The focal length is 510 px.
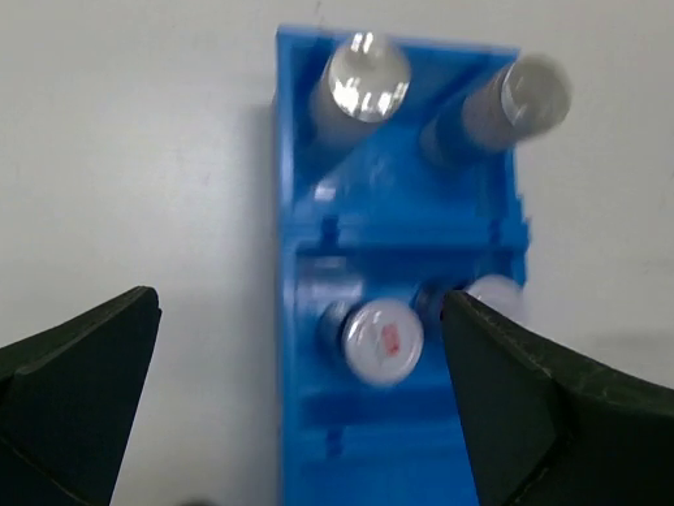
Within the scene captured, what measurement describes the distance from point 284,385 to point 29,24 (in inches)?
14.96

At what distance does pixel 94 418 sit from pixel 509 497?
87 millimetres

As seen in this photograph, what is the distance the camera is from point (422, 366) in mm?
497

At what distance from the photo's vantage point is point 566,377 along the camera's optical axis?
0.08 meters

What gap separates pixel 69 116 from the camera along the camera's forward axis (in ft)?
1.41

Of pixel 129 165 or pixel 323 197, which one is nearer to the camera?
pixel 129 165

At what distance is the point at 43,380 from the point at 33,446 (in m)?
0.01

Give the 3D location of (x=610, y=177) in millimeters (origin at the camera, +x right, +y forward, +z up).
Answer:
(305, 576, 84)

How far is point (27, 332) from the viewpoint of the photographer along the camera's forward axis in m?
0.41

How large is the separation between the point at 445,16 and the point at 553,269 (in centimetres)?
29.1

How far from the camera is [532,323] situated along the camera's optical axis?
1.758 feet

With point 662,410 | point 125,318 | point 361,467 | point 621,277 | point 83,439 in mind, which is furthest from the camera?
point 621,277

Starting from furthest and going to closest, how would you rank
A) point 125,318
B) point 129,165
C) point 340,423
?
point 129,165 > point 340,423 > point 125,318

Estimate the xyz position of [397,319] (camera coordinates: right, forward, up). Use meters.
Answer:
(0.046, 0.393, -0.050)

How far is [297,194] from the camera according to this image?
477mm

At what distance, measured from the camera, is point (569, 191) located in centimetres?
56.1

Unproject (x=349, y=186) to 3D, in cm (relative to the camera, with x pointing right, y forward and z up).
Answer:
(1.2, 49.2, 6.4)

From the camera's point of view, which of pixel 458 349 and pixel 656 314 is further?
pixel 656 314

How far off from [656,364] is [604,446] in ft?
1.98

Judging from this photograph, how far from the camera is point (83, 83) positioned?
43.6cm

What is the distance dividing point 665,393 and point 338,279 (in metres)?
0.41

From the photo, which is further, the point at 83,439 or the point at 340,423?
the point at 340,423

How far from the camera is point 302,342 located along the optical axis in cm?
46.9
